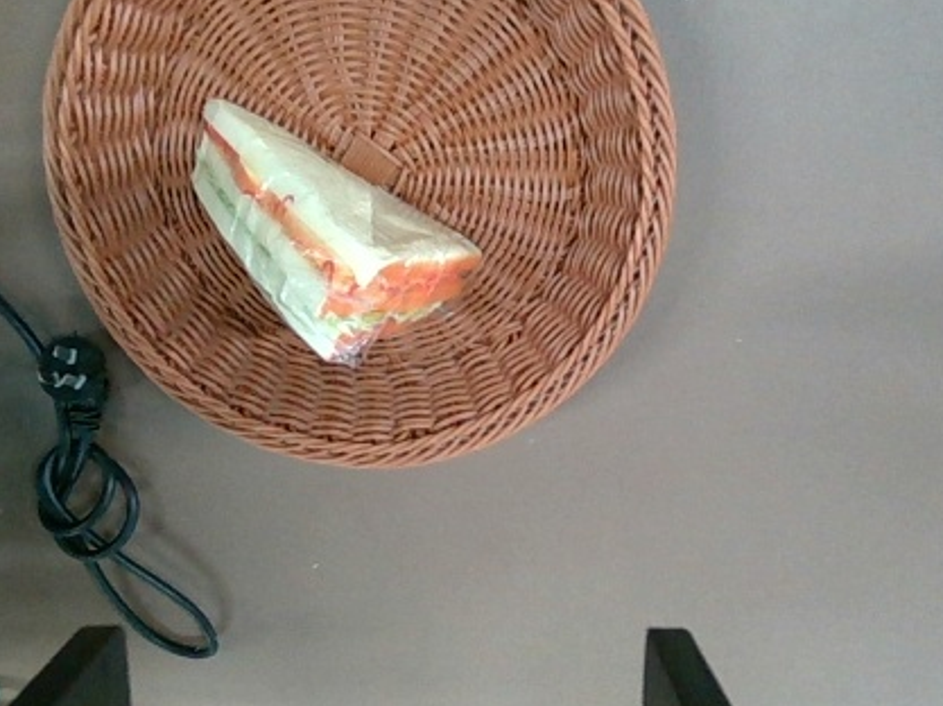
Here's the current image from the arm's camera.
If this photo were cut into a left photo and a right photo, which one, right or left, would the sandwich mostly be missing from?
right

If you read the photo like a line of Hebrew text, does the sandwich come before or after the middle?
after

